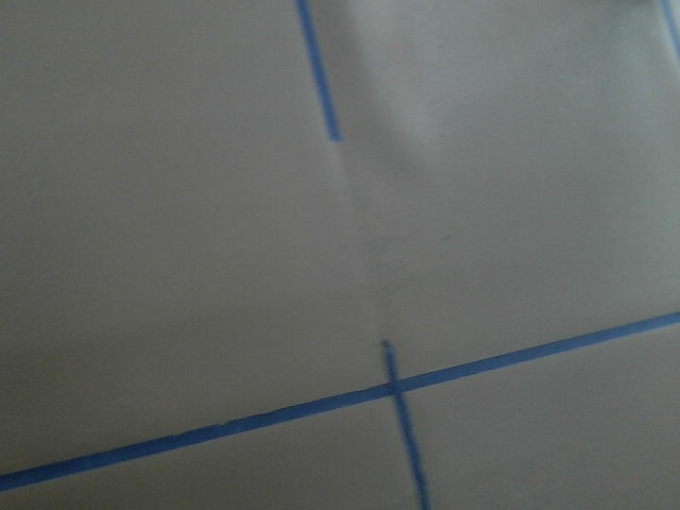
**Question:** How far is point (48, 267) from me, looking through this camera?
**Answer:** It's about 34.4 cm away.

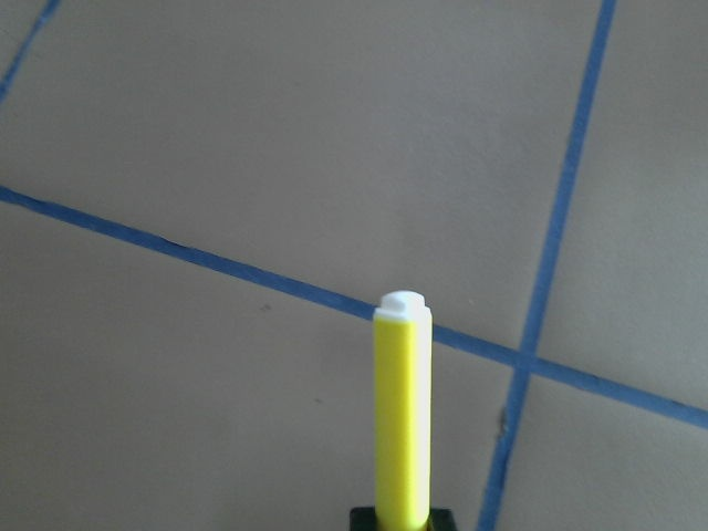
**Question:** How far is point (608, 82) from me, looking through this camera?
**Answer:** It's about 35.5 cm away.

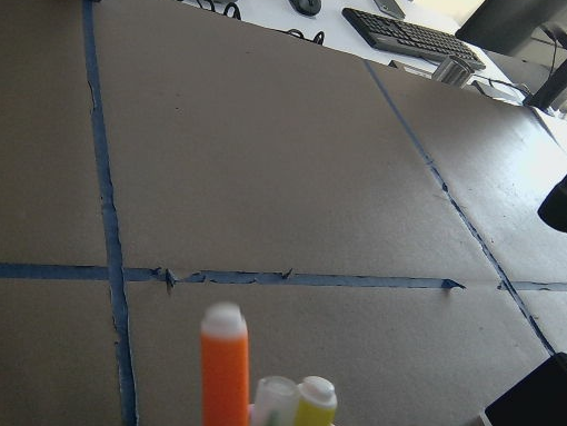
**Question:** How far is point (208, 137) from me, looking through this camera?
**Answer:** It's about 46.5 cm away.

